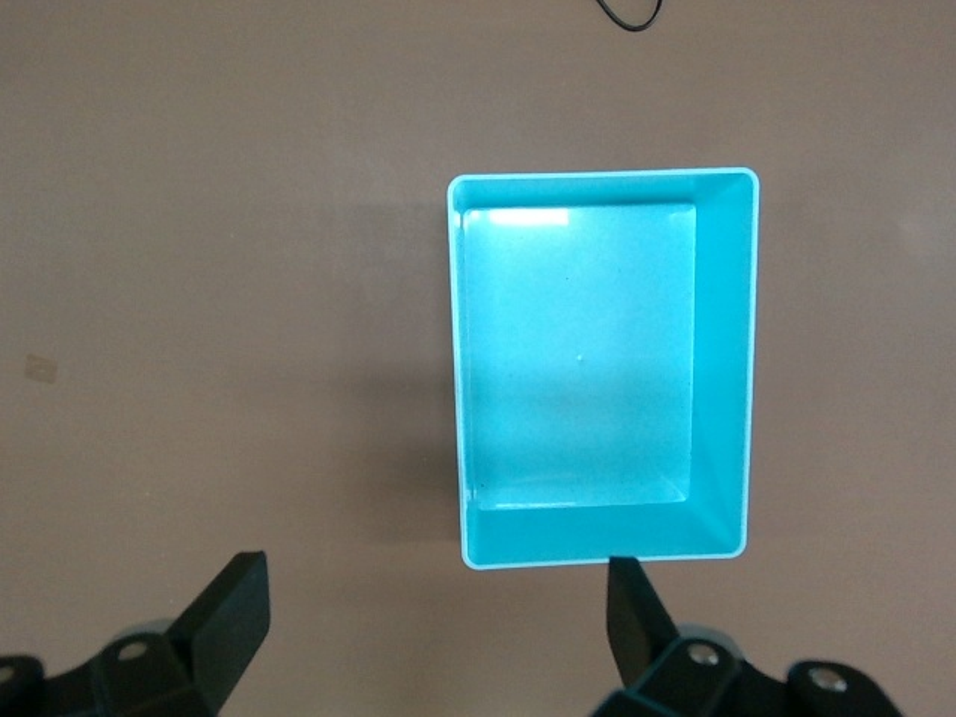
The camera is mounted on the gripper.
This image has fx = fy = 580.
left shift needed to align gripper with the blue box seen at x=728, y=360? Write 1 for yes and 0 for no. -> 0
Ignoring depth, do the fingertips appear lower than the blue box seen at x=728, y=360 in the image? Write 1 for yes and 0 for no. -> 1
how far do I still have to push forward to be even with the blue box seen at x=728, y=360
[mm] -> 339
